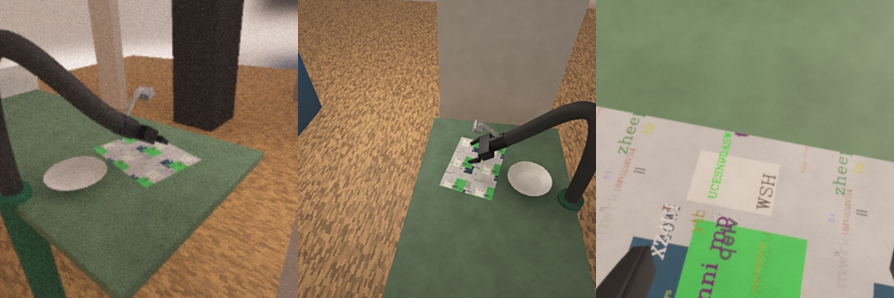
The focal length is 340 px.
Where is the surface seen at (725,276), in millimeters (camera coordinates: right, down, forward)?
(-10, 65, 174)

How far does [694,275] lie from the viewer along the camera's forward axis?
0.575ft

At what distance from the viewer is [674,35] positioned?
0.789 ft

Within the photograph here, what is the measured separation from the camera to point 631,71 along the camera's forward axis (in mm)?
228

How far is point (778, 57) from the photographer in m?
0.232

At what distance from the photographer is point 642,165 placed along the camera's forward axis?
0.658 ft

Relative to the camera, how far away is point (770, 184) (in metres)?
0.194

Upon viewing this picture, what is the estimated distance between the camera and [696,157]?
0.663 feet

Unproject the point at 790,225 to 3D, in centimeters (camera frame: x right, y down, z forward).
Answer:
(2.5, 4.2, 18.5)

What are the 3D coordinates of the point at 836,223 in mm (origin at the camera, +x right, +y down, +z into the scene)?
(50, 41, 184)

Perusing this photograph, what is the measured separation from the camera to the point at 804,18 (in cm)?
24.7

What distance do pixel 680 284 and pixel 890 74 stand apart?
0.183m

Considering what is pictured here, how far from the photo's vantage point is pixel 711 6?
252mm
